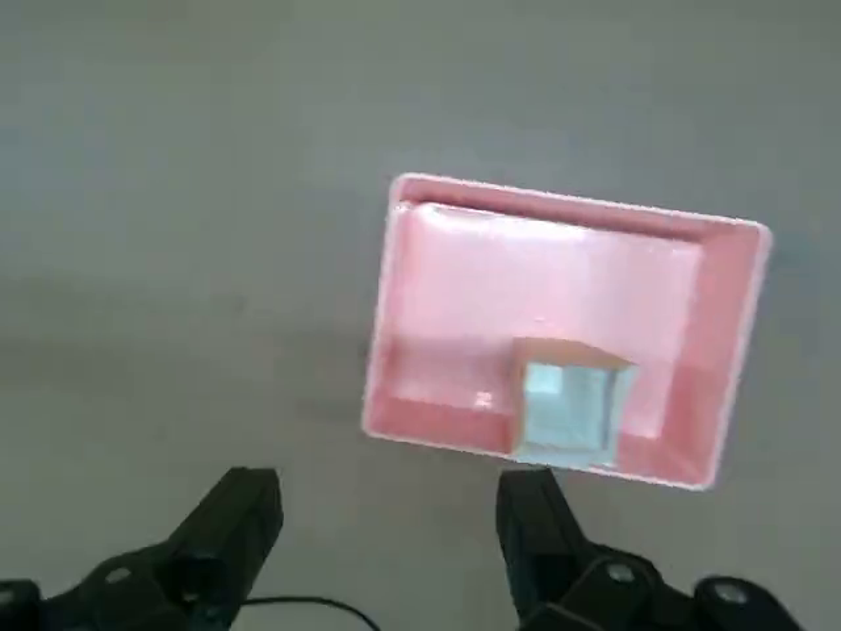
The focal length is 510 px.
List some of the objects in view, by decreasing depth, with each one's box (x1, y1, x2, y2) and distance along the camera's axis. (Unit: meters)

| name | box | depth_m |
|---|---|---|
| pink plastic tray | [363, 175, 771, 489] | 0.545 |
| light blue block | [514, 363, 636, 467] | 0.434 |

